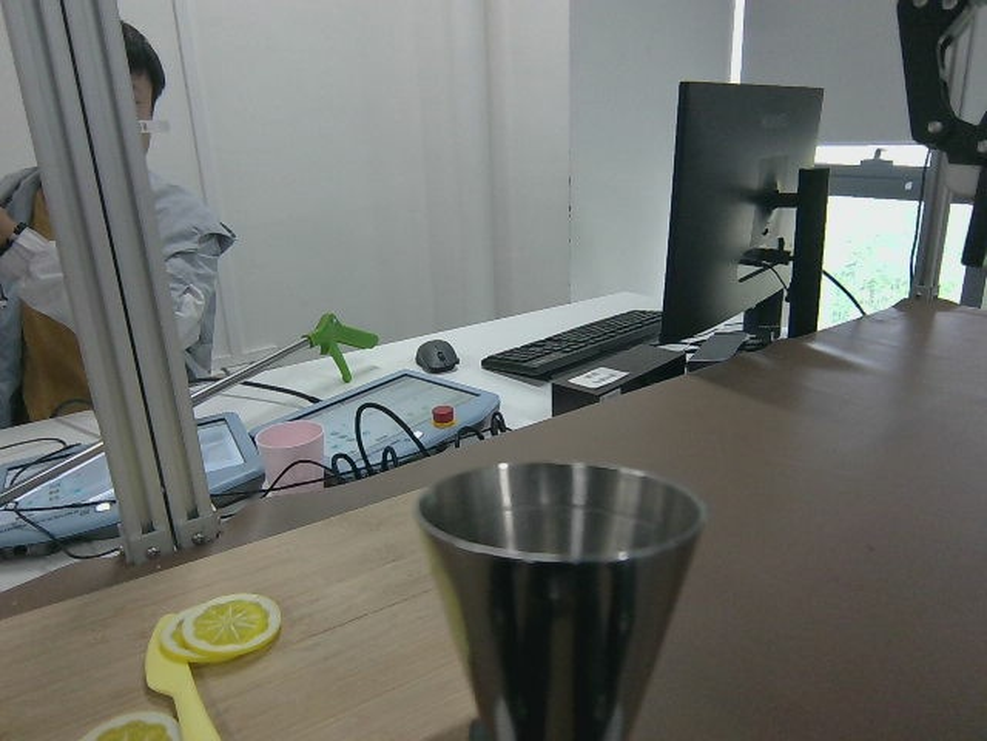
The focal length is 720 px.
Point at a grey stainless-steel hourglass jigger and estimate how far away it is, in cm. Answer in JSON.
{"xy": [560, 559], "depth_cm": 10.3}
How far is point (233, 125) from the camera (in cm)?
234.9
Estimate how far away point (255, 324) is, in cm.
254.7
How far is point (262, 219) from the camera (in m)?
2.478
